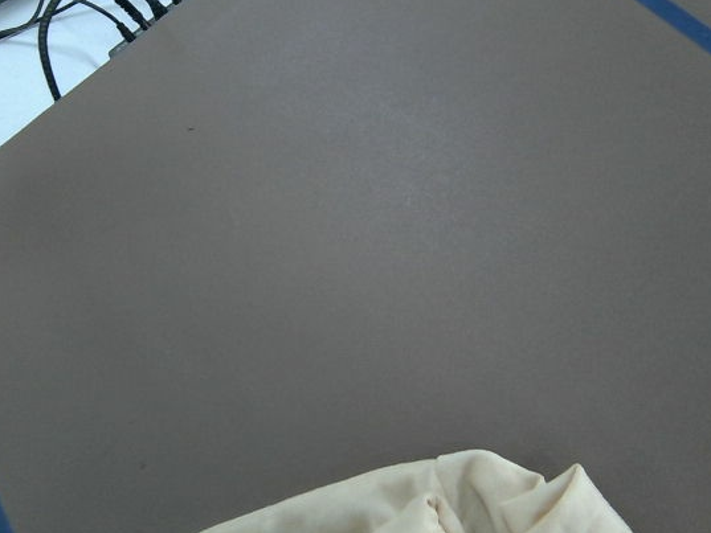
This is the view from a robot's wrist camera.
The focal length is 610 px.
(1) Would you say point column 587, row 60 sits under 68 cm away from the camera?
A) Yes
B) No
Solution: A)
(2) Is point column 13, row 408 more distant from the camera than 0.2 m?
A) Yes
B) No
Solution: A)
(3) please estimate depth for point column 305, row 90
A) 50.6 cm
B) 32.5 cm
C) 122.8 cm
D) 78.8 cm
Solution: B)
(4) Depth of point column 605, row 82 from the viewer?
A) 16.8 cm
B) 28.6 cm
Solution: B)
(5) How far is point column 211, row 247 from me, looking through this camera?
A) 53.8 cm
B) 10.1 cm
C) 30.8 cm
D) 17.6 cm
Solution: C)
